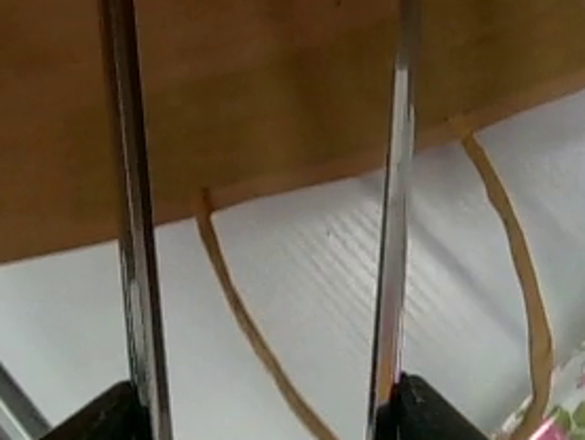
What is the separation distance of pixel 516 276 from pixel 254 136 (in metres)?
0.10

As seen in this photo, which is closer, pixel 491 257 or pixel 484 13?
pixel 484 13

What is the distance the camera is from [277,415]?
31.0cm

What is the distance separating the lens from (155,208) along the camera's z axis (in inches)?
9.36

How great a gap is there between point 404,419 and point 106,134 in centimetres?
15.3

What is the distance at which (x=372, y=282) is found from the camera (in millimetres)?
292

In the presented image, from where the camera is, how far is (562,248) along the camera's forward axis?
265 mm

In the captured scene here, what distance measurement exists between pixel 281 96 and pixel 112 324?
14.0cm

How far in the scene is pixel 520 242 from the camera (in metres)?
0.27

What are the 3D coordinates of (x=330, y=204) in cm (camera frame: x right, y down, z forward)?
(1.4, -0.5, 29.8)

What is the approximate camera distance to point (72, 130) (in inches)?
9.79

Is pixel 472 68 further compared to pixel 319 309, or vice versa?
pixel 319 309

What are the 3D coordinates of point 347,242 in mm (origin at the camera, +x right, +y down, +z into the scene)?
(19, 8, 296)

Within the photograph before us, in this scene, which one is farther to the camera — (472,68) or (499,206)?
(499,206)

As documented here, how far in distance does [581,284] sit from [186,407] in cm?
15.7

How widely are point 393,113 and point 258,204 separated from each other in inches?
3.41

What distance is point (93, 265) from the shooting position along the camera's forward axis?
343 mm

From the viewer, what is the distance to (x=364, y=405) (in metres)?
0.30

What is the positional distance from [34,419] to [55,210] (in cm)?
16.0

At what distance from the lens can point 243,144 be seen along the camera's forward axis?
243 millimetres

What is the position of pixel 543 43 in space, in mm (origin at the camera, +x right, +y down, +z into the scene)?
(67, -47, 226)
